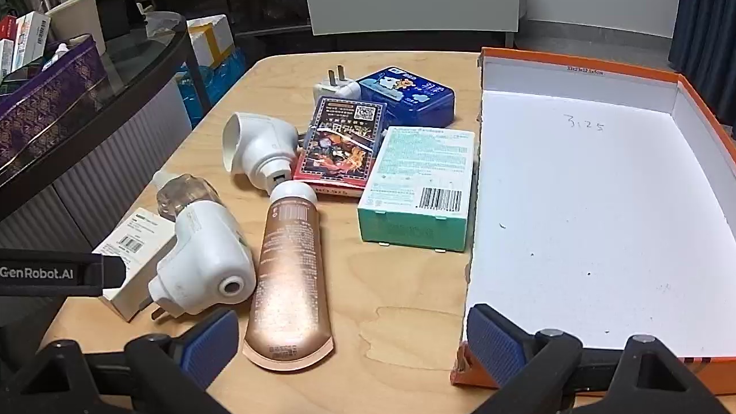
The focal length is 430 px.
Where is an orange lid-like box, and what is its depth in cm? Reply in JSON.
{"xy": [607, 210], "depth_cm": 27.8}
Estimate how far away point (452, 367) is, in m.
0.214
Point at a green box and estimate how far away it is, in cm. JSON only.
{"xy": [418, 187], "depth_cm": 27.9}
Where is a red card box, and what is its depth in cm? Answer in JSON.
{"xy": [341, 147], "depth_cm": 32.7}
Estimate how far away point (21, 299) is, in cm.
42.9
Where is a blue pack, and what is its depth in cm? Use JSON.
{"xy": [407, 93], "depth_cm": 37.5}
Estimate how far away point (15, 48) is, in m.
0.449
